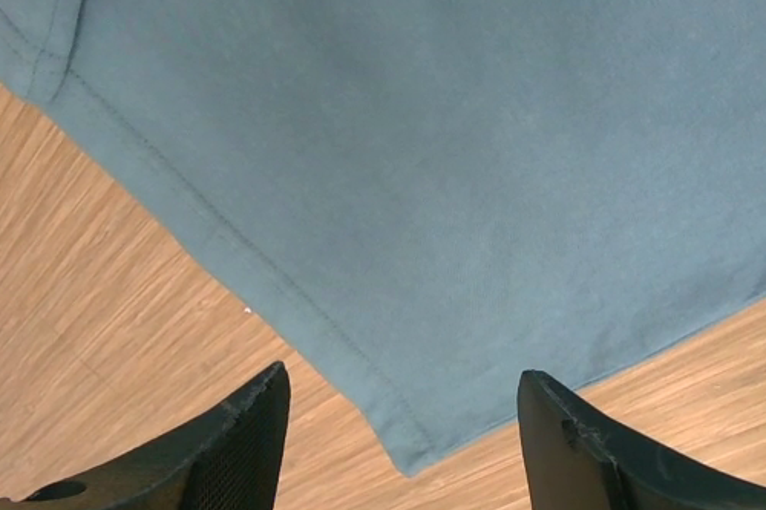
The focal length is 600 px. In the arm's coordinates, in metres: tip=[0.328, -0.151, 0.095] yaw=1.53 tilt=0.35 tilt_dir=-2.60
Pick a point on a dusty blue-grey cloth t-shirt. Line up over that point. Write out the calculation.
Dusty blue-grey cloth t-shirt: at (472, 158)
Where the gripper would land: (454, 231)
Offset right in the picture ≈ 0.005 m
Offset up in the picture ≈ 0.028 m
Picture right, in the arm's axes = (cos(yaw), sin(yaw)) = (cos(1.53), sin(1.53)) = (0.041, 0.999)
Picture up, in the arm's axes = (-sin(yaw), cos(yaw)) = (-0.999, 0.041)
Move = offset right * picture right + offset up * picture up = 0.005 * (0.041, 0.999) + 0.028 * (-0.999, 0.041) = (-0.028, 0.006) m
Goal = tip + move = (0.328, -0.151) + (-0.028, 0.006) = (0.300, -0.145) m
Distance to move = sqrt((-0.028)^2 + 0.006^2) = 0.029 m
Lined up before the move (within 0.02 m)? 0.029 >= 0.02, so no
